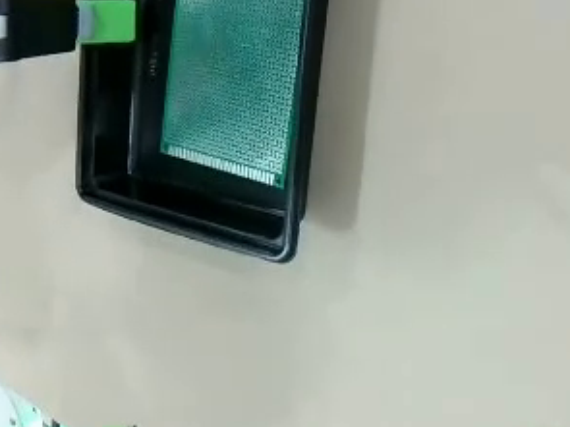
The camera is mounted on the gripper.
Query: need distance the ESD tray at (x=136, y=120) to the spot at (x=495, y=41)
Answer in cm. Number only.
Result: 20.1
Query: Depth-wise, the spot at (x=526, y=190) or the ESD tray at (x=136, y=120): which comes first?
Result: spot at (x=526, y=190)
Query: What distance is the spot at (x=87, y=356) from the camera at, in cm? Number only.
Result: 45.8
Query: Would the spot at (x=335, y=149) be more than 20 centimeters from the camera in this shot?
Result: Yes
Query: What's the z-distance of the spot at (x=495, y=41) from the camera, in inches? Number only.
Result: 9.9
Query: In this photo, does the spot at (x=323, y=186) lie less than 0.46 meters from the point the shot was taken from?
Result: Yes
